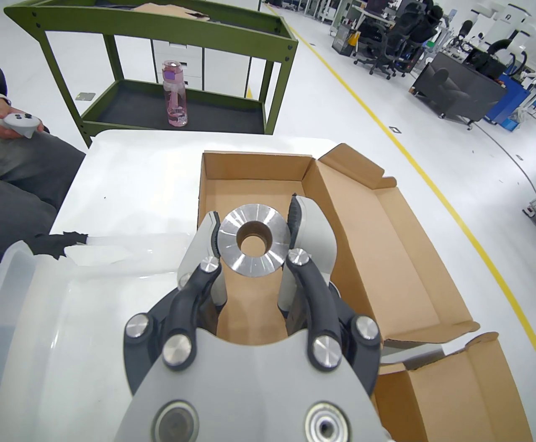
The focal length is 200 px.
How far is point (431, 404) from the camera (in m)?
0.196
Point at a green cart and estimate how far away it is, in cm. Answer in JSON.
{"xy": [179, 29], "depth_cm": 45.1}
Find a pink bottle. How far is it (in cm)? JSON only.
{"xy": [176, 94], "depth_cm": 70.4}
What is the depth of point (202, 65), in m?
1.587
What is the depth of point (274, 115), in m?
0.634
